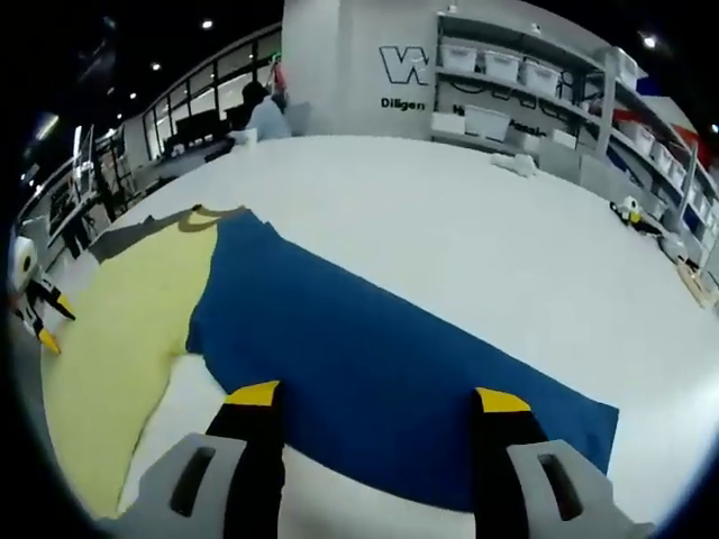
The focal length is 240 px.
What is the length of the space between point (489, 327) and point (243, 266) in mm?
210

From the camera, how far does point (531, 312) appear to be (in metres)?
0.162

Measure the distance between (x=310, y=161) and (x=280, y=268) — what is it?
1.354 ft

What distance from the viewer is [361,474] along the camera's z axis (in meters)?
0.085

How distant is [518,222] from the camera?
11.07 inches

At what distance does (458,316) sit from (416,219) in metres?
0.144

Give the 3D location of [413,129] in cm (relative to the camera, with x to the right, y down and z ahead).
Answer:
(43.5, -156.2, 207.7)

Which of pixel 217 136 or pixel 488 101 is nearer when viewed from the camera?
pixel 488 101

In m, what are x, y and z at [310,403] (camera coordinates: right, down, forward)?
(-0.032, 0.065, 0.111)

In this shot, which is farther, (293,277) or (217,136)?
(217,136)

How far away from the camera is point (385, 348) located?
13.9cm

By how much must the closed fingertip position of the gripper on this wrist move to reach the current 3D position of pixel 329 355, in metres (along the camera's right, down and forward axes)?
(-0.036, -0.011, 0.007)

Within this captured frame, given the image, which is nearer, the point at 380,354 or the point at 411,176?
the point at 380,354

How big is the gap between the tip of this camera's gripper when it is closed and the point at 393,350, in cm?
1.7

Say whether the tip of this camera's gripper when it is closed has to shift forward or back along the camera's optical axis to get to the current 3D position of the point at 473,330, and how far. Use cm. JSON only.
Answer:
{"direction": "forward", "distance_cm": 2.4}

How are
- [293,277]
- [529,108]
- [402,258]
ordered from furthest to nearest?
[529,108] > [402,258] > [293,277]

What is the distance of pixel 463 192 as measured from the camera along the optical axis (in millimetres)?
349

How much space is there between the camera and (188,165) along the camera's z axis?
1.601 m

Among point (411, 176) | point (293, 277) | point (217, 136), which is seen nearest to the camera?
point (293, 277)

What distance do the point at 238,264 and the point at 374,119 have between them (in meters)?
2.563

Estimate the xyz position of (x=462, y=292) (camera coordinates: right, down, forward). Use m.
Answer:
(0.072, 0.009, 0.179)

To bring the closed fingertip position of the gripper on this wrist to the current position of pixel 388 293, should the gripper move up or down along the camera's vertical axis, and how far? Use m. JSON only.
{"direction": "up", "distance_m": 0.046}

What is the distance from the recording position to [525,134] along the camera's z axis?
4.476 ft

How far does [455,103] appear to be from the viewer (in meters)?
1.754

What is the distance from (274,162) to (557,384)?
663 millimetres

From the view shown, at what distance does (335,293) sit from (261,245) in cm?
10.6

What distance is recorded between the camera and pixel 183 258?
0.683 ft
